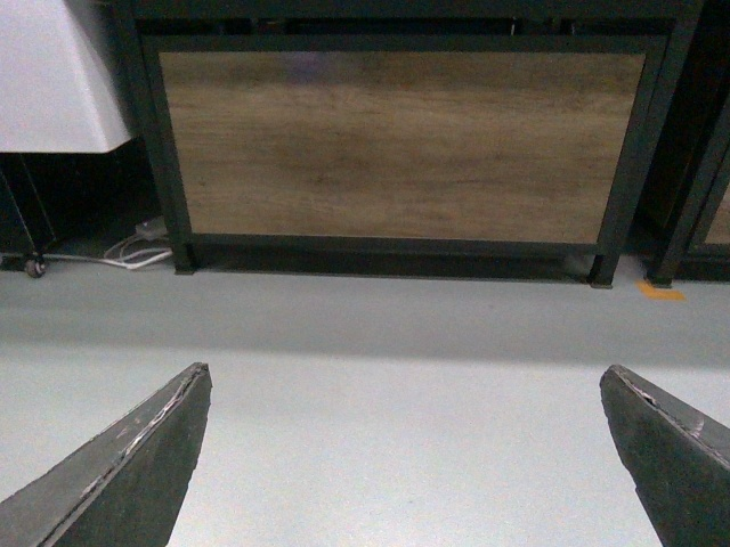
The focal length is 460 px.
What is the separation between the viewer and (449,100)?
2.994 ft

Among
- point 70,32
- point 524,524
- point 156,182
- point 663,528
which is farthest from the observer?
point 156,182

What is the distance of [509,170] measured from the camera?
3.213 ft

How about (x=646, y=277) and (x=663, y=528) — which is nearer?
(x=663, y=528)

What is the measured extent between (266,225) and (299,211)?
0.093 m

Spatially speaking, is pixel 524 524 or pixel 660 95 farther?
pixel 660 95

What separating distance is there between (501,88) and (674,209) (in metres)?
0.533

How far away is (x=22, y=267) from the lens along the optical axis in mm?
1241

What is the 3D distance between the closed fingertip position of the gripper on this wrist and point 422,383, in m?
0.765

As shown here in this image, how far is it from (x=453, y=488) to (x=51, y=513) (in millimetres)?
682

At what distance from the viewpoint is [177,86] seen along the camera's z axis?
0.941 meters

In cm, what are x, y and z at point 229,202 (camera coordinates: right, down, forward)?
(-32.1, -18.2, 107.5)

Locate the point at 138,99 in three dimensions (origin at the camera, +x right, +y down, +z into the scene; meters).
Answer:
(-0.485, -0.384, 0.964)

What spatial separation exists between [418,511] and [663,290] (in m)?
0.858

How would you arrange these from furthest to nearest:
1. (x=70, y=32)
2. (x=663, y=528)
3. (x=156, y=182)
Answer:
(x=156, y=182), (x=70, y=32), (x=663, y=528)

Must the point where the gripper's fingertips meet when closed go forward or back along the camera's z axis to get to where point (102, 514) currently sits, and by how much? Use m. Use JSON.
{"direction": "back", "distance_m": 0.035}

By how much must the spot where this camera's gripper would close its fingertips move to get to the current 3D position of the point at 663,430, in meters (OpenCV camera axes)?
(0.046, 0.005, -0.019)

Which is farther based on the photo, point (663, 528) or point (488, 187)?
point (488, 187)

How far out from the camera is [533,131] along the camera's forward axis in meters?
0.933

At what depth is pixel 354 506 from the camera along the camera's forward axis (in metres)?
0.638

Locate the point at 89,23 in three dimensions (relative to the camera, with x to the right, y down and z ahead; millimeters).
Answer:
(-550, -510, 897)

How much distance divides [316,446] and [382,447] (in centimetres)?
10.6

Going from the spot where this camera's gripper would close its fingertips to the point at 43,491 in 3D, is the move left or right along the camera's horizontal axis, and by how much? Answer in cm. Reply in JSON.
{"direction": "left", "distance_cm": 5.3}

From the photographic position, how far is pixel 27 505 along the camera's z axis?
0.062 metres

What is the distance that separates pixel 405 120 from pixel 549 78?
28.9cm

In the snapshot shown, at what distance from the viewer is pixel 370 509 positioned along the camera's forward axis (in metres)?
0.634

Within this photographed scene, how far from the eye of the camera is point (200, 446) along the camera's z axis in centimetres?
9.5
